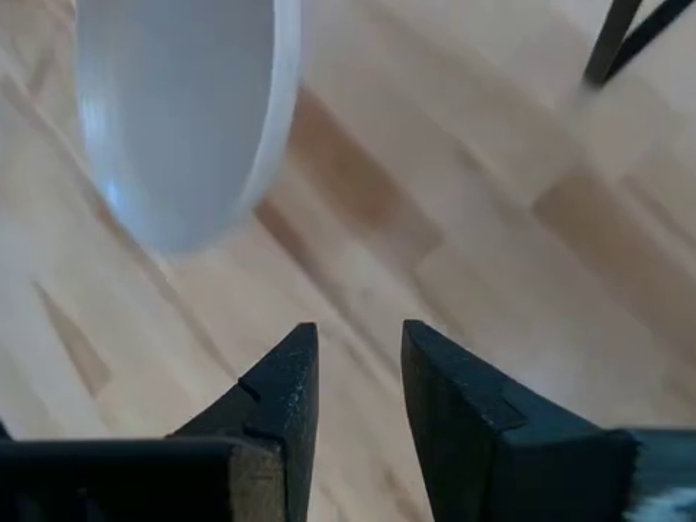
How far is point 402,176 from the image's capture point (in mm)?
305

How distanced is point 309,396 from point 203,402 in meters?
0.303

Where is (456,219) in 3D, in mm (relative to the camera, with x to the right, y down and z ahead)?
(67, -26, 297)

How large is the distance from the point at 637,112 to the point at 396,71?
0.457ft

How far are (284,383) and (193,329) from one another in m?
0.300

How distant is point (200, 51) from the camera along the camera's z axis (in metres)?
0.217

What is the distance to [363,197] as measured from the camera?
31.3cm

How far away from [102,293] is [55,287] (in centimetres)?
5.1

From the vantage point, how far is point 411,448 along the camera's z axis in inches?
12.19

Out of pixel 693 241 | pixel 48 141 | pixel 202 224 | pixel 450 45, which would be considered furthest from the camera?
pixel 48 141

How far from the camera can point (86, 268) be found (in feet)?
1.237

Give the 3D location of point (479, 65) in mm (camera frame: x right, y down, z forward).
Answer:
(79, -119, 291)

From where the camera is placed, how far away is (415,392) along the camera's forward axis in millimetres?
94

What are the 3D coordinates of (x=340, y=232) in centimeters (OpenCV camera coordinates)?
(-0.6, -1.9, 31.8)

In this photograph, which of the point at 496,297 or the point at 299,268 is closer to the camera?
the point at 496,297

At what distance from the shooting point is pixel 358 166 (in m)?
0.312

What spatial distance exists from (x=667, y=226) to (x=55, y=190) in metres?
0.442

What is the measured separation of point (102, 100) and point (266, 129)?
13.5 centimetres

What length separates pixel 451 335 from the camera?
301mm

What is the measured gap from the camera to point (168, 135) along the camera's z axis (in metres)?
0.236

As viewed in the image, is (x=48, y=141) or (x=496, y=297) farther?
(x=48, y=141)

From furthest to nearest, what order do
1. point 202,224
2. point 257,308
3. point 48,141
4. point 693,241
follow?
point 48,141, point 257,308, point 693,241, point 202,224
